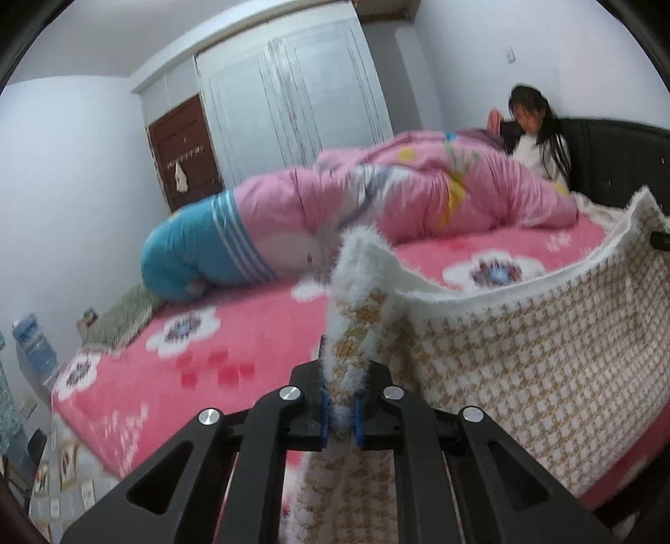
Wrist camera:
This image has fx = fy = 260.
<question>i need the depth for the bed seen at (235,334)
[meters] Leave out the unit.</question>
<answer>0.51</answer>
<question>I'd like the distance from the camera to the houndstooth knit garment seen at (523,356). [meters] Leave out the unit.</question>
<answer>0.10</answer>
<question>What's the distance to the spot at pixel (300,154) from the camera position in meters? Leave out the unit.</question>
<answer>2.26</answer>
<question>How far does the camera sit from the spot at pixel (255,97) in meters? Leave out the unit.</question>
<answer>2.02</answer>
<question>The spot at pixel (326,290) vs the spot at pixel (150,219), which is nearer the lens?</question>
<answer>spot at pixel (326,290)</answer>
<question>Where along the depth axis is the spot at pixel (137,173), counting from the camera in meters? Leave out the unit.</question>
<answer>2.14</answer>
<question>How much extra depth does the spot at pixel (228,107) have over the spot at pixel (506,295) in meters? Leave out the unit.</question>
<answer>1.95</answer>
